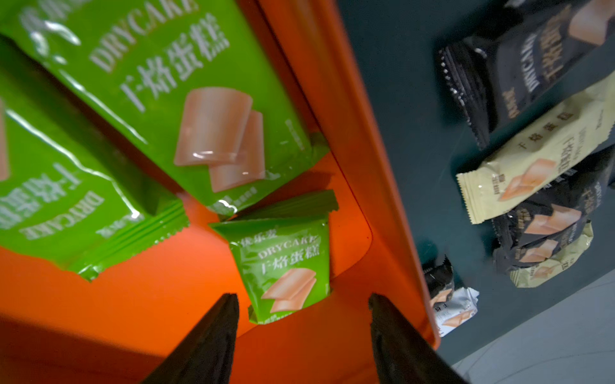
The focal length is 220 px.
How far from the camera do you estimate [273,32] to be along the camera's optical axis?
0.230 ft

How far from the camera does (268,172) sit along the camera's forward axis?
78 millimetres

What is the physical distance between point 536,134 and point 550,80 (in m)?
0.030

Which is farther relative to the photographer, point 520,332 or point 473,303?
point 520,332

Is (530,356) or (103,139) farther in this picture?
(530,356)

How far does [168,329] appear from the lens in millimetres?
125

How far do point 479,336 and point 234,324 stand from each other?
0.398 metres

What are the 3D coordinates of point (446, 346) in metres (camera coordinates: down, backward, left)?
(0.205, -0.295, -0.195)

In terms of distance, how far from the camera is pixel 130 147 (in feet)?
0.237

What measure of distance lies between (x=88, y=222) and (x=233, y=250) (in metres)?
0.047

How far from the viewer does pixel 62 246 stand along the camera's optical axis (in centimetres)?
6.9

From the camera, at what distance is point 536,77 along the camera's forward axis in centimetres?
9.0

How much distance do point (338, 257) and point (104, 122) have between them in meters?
0.119

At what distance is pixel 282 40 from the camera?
70 mm

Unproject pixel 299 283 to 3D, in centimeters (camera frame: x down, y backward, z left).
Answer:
(4.7, -11.3, 0.2)

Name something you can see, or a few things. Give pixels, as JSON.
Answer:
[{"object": "box wall", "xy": [349, 100]}]

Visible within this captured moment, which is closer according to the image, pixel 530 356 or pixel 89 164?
pixel 89 164

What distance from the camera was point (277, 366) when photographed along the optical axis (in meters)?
0.121
